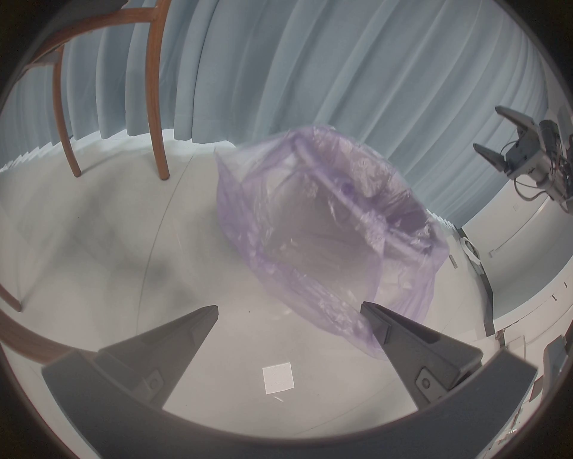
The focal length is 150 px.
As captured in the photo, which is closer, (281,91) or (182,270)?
(182,270)

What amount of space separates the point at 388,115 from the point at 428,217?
1.891 feet

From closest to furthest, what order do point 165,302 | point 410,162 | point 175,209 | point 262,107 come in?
point 165,302 → point 175,209 → point 262,107 → point 410,162

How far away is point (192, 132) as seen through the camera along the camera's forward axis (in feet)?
1.30

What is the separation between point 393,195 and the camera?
224 mm

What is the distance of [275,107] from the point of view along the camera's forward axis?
43.8 cm

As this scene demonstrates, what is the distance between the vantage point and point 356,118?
46.6 cm

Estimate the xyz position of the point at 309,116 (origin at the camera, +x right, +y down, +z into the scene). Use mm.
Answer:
(76, -372, 436)

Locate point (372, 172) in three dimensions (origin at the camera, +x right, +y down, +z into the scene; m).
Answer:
(0.147, -0.097, 0.232)

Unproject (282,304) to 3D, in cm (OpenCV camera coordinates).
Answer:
(-0.7, 14.1, 27.6)

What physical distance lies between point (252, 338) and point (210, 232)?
224 millimetres

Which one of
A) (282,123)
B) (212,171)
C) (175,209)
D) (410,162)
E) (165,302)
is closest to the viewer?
(165,302)

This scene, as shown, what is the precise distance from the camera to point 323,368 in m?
0.22

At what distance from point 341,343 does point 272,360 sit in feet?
0.48

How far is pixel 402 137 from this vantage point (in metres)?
0.50

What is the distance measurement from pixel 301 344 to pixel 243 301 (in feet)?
0.43

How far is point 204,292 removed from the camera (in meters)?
0.24

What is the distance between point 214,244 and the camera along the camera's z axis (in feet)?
0.98

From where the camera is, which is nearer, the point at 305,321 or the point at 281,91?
the point at 305,321

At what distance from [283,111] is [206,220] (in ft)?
1.46

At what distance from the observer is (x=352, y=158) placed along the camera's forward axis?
22.6 cm

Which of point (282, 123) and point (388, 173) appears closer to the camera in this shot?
point (388, 173)

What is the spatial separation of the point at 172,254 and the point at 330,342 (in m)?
0.35
